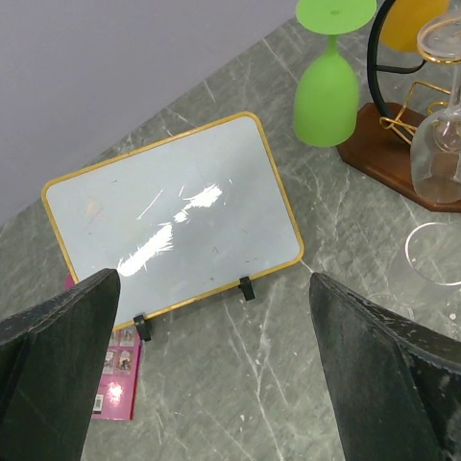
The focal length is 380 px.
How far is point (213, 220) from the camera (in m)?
0.494
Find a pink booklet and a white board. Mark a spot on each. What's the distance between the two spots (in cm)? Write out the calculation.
Pink booklet: pixel (114, 400), depth ≈ 48.2 cm
White board: pixel (186, 213), depth ≈ 49.1 cm
Difference in the image plane ≈ 25.9 cm
Depth difference = 49.1 − 48.2 = 0.9 cm
Distance = √(difference in the image plane² + depth difference²) = √(25.9² + 0.9²) = 25.9 cm
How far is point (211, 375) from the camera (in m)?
0.480
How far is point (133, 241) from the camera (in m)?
0.488
